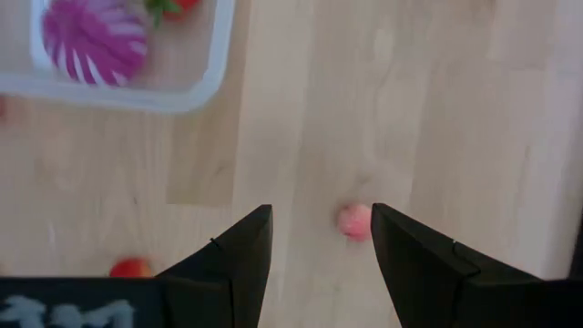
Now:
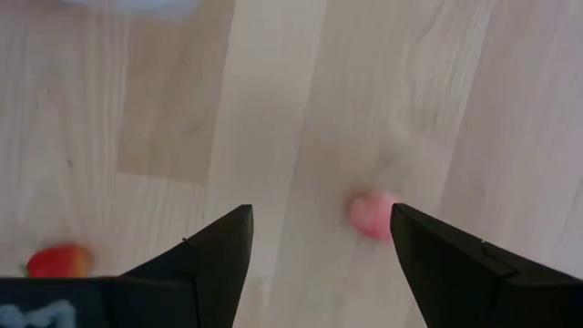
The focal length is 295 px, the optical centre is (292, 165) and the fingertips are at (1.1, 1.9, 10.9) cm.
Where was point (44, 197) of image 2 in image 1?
[117, 224]
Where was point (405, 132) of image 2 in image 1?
[374, 159]
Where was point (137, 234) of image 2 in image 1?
[182, 247]
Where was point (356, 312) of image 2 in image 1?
[349, 300]
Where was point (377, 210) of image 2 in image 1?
[358, 218]
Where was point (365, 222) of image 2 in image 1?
[349, 227]
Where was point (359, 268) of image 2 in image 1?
[348, 263]
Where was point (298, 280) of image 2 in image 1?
[303, 275]
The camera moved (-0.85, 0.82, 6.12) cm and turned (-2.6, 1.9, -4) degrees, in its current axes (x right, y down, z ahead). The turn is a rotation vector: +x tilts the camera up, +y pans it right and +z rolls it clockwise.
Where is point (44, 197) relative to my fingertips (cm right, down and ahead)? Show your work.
Same point in image 1: (117, 224)
Lens distortion: small
With the camera's turn undone = (117, 224) rotated by (2.6, -1.9, 4) degrees = (102, 198)
Parallax in x = 102 − 44 = 58 px
Pixels from centre = 102 − 292 = -190 px
Depth = (focal length × move right − pixels from centre × move ahead) ÷ parallax = (295 × (-0.85) − (-190) × 6.12) ÷ 58 = (-250.75 − (-1162.8)) ÷ 58 = 912.05 ÷ 58 = 15.7 cm
Right of the camera ≈ -13.4 cm
Down from the camera ≈ 1.7 cm
From the fingertips = (right, down, depth) − fingertips = (-13.4, 1.7, 15.7) − (1.1, 1.9, 10.9) = (-14.5, -0.2, 4.8) cm
Between the fingers? no
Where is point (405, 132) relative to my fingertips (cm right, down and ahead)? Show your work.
Same point in image 1: (374, 159)
Lens distortion: small
With the camera's turn undone = (374, 159) rotated by (2.6, -1.9, 4) degrees = (364, 151)
Parallax in x = 364 − 405 = -41 px
Pixels from centre = 364 − 292 = 72 px
Depth = (focal length × move right − pixels from centre × move ahead) ÷ parallax = (295 × (-0.85) − 72 × 6.12) ÷ (-41) = (-250.75 − 440.64) ÷ (-41) = -691.39 ÷ (-41) = 16.9 cm
Right of the camera = (x − centre x) × depth ÷ focal length = (405 − 292) × 16.9 ÷ 295 = 6.5 cm
Down from the camera = (y − centre y) × depth ÷ focal length = (132 − 165) × 16.9 ÷ 295 = -1.9 cm
From the fingertips = (right, down, depth) − fingertips = (6.5, -1.9, 16.9) − (1.1, 1.9, 10.9) = (5.4, -3.8, 6.0) cm
Between the fingers? no
